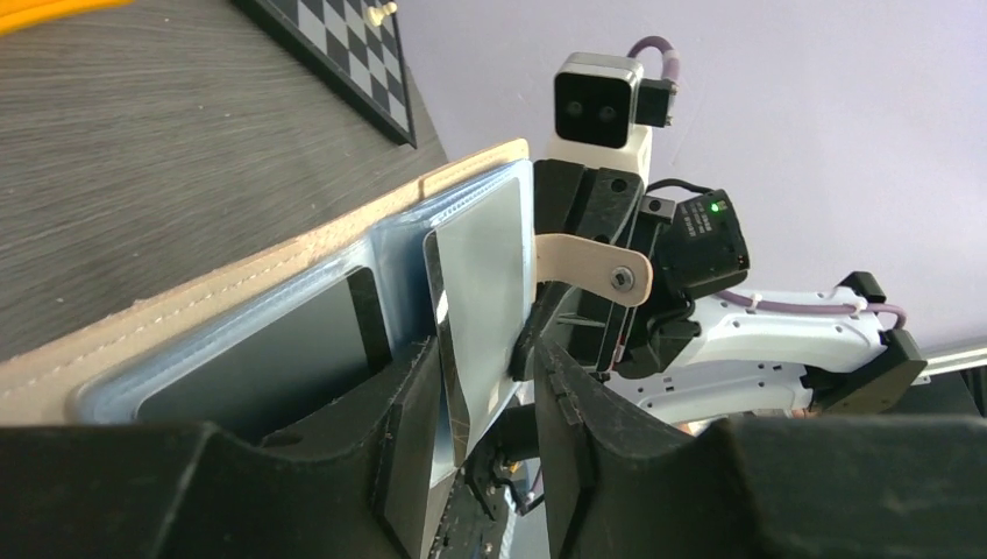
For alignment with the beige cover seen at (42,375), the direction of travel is left.
